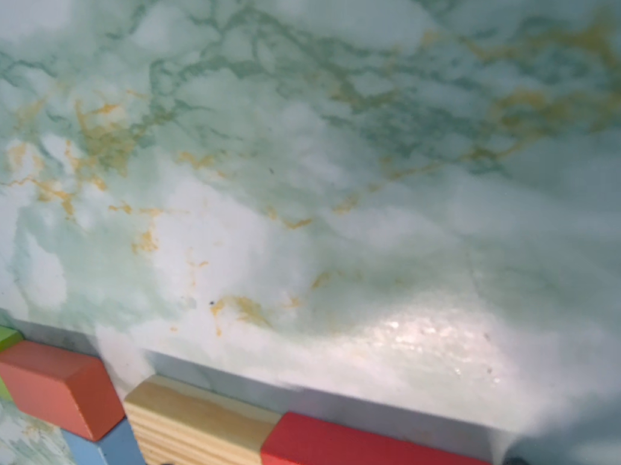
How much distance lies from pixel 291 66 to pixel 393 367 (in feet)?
0.222

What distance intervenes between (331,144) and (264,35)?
2.4 cm

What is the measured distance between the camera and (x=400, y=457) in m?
0.098

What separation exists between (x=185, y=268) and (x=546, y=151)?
0.312ft

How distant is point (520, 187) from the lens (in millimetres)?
70

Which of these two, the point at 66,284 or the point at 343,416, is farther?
the point at 66,284

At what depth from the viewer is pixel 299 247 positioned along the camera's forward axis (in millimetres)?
97

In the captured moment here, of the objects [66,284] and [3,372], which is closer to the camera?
[66,284]

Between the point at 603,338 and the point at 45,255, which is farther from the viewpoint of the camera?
the point at 45,255

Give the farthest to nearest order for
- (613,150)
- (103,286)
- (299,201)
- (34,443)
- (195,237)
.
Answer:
(34,443), (103,286), (195,237), (299,201), (613,150)

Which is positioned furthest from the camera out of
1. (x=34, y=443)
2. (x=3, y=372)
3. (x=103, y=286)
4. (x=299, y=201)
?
(x=34, y=443)

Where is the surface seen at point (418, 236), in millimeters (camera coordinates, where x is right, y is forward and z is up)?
(22, 82, -1)

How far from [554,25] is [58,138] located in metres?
0.131

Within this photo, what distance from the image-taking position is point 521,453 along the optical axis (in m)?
0.087

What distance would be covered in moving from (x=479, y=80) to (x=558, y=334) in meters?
0.047

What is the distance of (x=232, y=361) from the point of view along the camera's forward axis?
4.92 inches

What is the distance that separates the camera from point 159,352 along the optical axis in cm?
14.2

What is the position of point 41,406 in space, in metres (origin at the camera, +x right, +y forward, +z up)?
(-0.114, 0.173, -0.069)

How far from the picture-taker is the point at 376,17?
0.238 feet

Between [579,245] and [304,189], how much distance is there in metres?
0.054

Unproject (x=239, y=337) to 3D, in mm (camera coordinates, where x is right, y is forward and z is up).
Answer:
(-20, 119, -29)

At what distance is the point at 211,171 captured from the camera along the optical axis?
0.102 meters

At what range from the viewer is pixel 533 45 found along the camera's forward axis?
0.206ft
